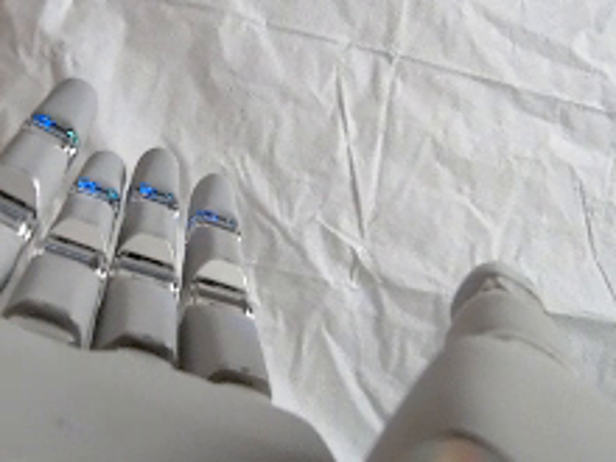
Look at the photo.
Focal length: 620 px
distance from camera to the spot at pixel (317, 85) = 582 millimeters.
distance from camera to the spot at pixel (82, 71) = 515 millimeters.
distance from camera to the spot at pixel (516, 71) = 644 millimeters.
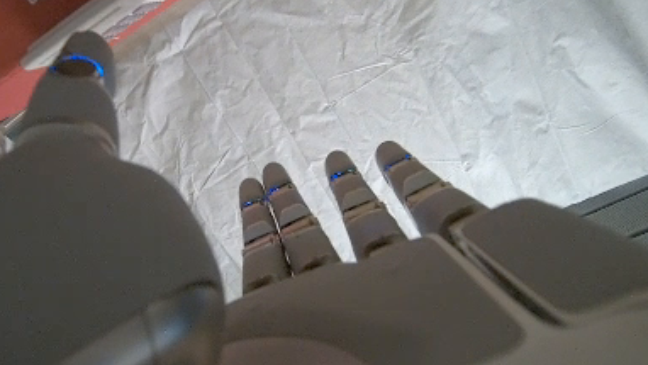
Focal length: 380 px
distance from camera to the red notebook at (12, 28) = 158 millimeters.
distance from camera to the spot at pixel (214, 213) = 997 millimeters.
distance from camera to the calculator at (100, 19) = 145 millimeters.
